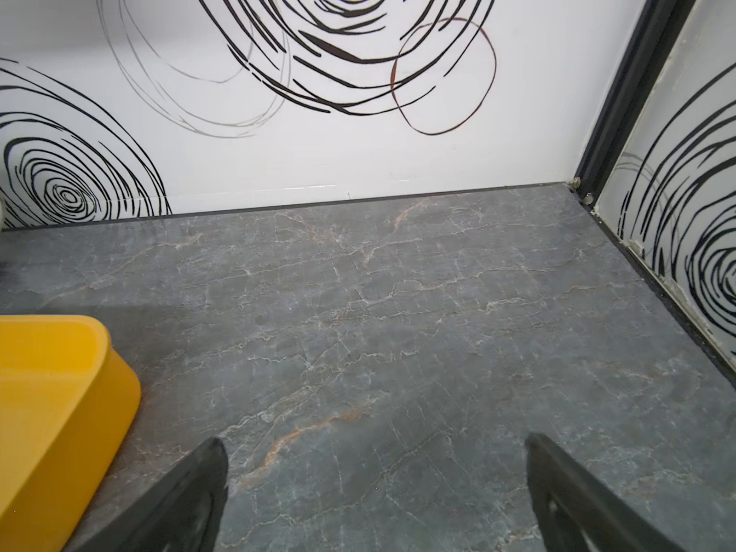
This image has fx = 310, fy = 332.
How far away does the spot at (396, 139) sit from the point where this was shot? Maybe 41.3 centimetres.
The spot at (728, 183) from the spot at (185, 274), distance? ~55.5 centimetres
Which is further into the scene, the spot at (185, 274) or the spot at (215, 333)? The spot at (185, 274) is the more distant one.
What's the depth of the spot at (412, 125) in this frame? Looks like 40.1 centimetres.
